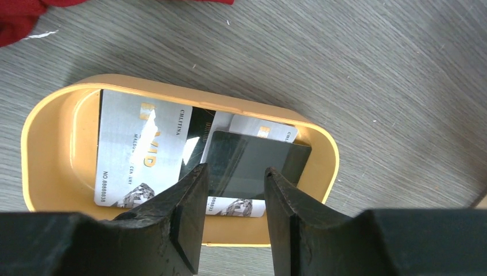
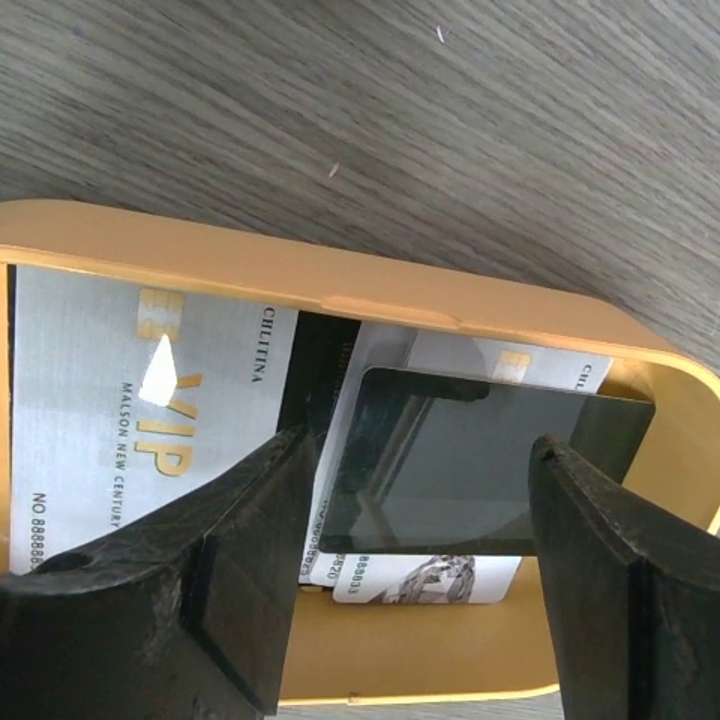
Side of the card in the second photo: left.
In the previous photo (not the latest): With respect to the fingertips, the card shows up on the left side of the frame.
